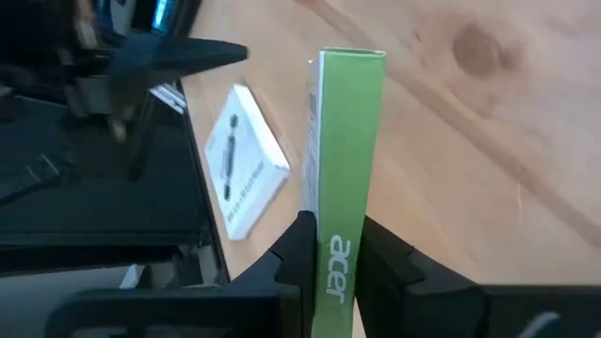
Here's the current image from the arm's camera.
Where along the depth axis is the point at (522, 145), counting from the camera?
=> Roughly 11.4 cm from the viewpoint.
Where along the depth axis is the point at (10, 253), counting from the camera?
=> Roughly 168.4 cm from the viewpoint.
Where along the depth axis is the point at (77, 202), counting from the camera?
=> Roughly 182.4 cm from the viewpoint.
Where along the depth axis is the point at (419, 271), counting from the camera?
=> Roughly 6.3 cm from the viewpoint.
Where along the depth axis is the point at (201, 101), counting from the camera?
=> Roughly 40.3 cm from the viewpoint.
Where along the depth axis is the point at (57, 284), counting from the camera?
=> Roughly 184.9 cm from the viewpoint.
